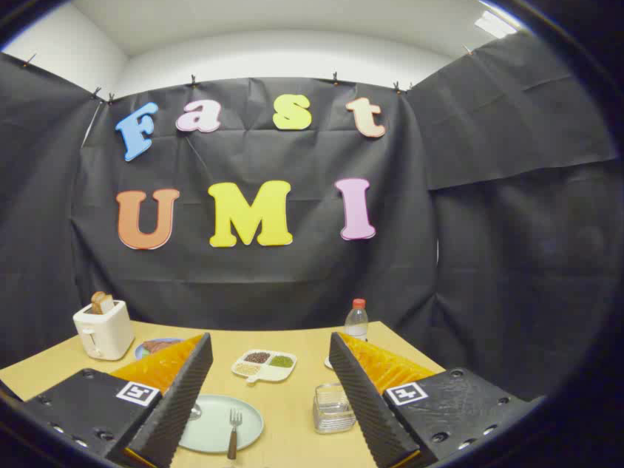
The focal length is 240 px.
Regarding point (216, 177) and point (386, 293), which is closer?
point (216, 177)

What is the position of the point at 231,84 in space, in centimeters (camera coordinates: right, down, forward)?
(-41.1, -96.3, 101.8)

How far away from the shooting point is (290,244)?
1002mm

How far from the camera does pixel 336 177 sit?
1.071m

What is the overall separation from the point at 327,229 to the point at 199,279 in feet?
1.952

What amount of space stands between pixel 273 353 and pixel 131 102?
1626mm

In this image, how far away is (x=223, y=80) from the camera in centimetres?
101.2

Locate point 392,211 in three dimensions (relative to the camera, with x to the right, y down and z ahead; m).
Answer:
(0.381, -0.117, 1.077)

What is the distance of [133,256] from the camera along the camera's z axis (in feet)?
2.662

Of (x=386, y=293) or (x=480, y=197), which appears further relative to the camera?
(x=386, y=293)

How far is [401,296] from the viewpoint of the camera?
1023mm

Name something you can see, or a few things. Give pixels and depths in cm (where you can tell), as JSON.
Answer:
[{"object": "divided dish", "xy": [263, 365], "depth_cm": 53.7}, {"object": "spoon", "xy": [196, 411]}, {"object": "worktop", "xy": [301, 444]}, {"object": "bottle", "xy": [356, 320], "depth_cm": 54.4}, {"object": "wire cutlery holder", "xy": [333, 408]}, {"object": "toaster", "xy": [103, 329], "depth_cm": 37.9}]

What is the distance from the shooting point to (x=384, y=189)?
3.557 feet

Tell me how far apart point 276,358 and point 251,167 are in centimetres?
86.9

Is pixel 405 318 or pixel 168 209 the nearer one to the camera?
pixel 168 209

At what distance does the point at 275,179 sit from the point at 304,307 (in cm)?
65.5

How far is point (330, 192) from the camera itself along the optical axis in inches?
41.61

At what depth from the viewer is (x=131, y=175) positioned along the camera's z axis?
84.8cm
